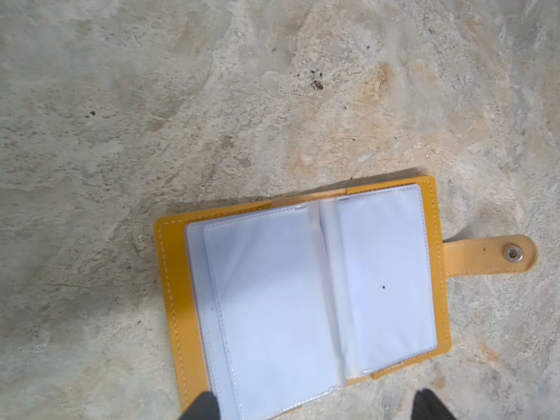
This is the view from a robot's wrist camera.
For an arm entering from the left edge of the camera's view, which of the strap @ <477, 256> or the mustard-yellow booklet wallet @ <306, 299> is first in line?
The mustard-yellow booklet wallet
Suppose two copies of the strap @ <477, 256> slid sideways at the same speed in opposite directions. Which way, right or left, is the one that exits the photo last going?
Left
